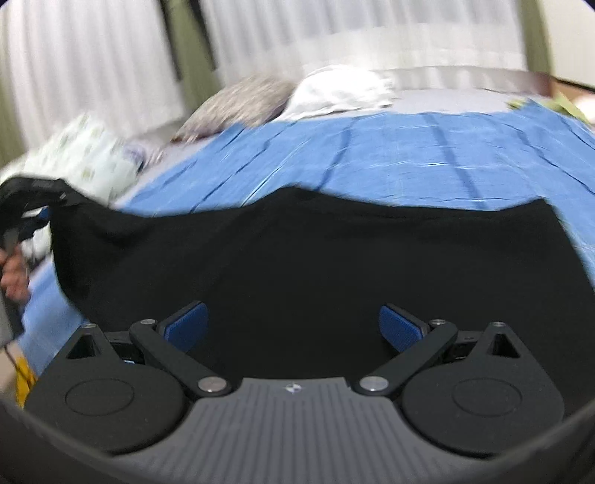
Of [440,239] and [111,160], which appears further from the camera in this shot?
[111,160]

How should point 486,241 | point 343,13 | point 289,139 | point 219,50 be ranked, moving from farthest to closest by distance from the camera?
point 219,50 > point 343,13 > point 289,139 > point 486,241

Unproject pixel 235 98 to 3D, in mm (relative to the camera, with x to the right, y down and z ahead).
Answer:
(-275, -639, 1162)

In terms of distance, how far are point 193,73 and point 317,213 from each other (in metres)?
1.774

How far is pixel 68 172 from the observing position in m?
0.582

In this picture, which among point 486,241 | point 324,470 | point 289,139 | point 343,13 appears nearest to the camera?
point 324,470

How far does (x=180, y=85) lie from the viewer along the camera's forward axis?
62.34 inches

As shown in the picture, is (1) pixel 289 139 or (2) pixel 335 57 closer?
(1) pixel 289 139

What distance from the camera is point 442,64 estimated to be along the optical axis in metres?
1.215

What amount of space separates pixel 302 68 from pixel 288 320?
171.2 cm

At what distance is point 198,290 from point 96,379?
0.597 feet

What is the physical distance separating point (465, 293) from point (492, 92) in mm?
1630

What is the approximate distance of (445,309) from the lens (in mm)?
168

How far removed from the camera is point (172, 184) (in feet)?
2.017

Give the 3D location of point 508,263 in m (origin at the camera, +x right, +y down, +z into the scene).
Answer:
(0.177, 0.023, 0.181)

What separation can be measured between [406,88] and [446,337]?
174.3 centimetres

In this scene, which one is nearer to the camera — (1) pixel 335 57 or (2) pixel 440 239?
(2) pixel 440 239

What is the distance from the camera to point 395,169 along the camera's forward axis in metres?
0.390

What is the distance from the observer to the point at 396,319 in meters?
0.114

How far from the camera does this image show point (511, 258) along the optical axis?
18.3 centimetres

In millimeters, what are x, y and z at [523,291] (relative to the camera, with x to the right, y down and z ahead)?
(172, 42, 154)

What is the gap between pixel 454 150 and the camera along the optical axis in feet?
1.377

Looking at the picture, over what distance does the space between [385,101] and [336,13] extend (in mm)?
787
